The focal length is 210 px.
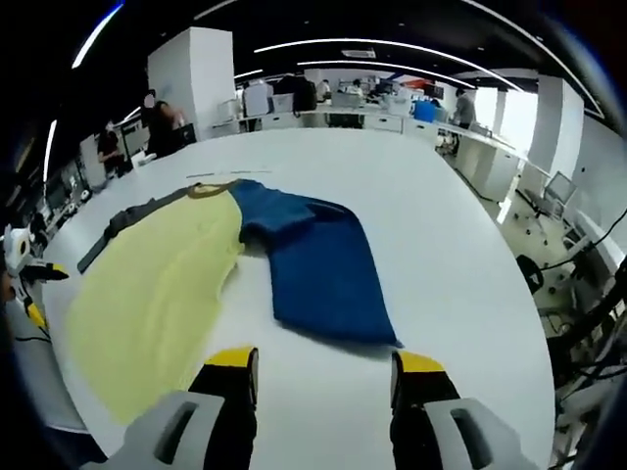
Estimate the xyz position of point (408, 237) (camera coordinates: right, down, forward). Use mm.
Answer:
(114, -23, 257)

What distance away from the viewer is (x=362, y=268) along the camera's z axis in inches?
8.25

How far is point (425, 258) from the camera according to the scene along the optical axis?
22.8cm

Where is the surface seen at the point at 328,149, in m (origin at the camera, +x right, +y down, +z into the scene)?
(0.021, -0.318, 0.567)

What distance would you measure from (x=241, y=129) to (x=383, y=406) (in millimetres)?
3417

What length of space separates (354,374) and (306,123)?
8.728 ft

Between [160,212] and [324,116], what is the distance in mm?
3068

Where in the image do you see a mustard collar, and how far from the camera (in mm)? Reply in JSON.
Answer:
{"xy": [210, 189], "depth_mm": 385}

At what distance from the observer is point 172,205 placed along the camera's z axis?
1.180ft

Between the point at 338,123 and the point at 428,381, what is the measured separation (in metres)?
3.420

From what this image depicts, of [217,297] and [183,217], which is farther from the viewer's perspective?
[183,217]

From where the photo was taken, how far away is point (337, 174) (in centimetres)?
41.3

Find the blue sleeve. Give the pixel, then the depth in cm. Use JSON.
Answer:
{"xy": [319, 269], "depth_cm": 21.3}

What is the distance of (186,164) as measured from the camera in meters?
0.624

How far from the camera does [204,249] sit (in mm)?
246

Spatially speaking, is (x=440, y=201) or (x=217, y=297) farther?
(x=440, y=201)

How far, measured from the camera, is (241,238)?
25.2 centimetres

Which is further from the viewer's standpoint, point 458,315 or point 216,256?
point 216,256

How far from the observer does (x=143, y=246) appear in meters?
0.261

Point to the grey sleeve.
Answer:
(127,220)
